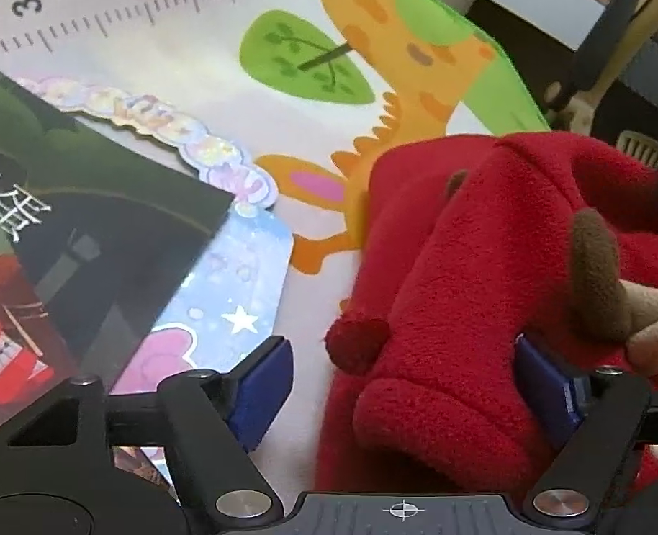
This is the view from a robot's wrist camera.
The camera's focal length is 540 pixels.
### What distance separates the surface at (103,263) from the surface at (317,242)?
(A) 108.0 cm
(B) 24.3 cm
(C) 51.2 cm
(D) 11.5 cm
D

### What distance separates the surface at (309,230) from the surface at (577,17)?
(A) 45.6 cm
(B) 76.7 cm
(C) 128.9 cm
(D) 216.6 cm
C

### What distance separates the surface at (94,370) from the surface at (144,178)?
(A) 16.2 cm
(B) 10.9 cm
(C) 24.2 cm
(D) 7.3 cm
B

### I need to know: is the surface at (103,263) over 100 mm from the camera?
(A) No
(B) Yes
B

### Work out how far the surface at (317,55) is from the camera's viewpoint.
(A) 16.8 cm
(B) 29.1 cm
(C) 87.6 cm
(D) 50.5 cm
D

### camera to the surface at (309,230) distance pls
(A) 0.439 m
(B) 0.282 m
B

